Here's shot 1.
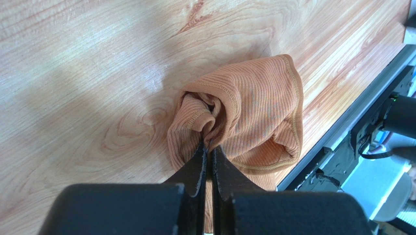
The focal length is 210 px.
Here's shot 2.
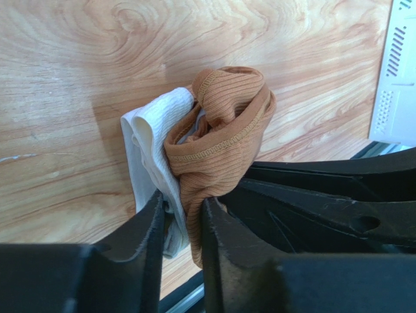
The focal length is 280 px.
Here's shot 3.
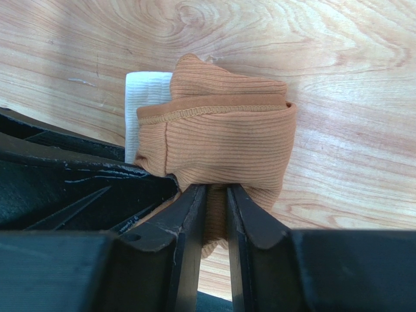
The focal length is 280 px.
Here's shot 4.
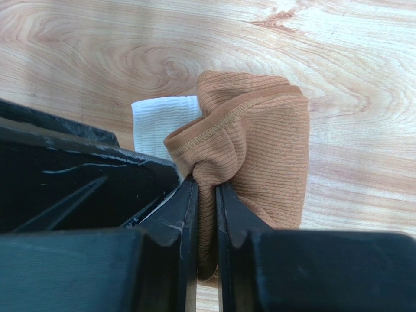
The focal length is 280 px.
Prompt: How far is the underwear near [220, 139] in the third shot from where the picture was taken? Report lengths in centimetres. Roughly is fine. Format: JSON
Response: {"answer_cm": 12}

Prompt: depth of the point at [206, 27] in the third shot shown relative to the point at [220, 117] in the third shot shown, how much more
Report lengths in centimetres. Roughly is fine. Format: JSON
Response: {"answer_cm": 4}

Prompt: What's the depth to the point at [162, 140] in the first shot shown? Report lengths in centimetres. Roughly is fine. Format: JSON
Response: {"answer_cm": 14}

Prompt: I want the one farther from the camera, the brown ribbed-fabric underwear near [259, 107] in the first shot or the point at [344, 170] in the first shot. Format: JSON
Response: {"answer": "point at [344, 170] in the first shot"}

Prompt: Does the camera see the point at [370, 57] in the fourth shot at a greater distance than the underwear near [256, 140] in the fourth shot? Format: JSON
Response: {"answer": true}

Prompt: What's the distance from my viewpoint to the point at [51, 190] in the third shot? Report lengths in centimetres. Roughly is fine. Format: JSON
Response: {"answer_cm": 10}

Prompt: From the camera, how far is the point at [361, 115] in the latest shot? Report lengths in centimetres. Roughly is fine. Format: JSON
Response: {"answer_cm": 16}

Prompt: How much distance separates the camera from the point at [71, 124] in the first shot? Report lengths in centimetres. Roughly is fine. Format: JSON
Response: {"answer_cm": 10}

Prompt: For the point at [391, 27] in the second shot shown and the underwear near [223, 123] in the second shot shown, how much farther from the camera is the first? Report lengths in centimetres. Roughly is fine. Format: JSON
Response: {"answer_cm": 26}

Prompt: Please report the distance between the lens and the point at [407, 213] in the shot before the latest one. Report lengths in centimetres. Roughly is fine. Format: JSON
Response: {"answer_cm": 15}

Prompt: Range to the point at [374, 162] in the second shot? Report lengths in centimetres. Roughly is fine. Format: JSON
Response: {"answer_cm": 14}

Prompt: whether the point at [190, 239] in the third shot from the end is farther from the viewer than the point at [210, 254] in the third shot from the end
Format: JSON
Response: {"answer": true}

